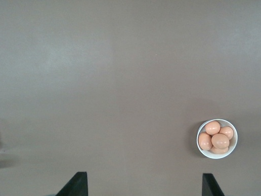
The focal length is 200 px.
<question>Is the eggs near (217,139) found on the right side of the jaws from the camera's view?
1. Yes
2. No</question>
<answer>1.</answer>
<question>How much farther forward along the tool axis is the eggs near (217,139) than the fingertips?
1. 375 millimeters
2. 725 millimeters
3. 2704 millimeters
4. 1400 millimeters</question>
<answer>1.</answer>
